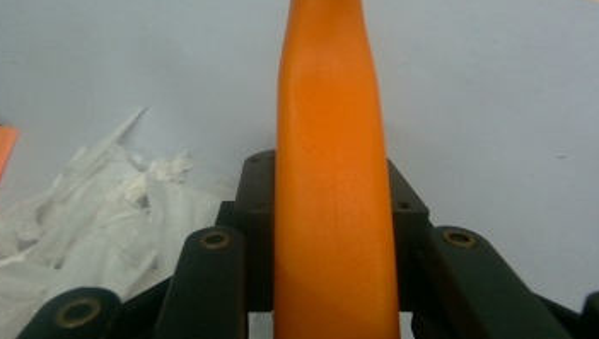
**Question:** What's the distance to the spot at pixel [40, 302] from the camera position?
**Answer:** 12.0 centimeters

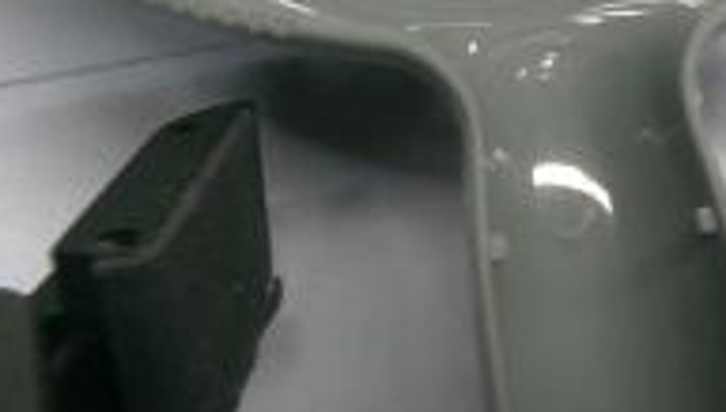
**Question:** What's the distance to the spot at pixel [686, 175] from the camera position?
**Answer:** 8.5 centimeters

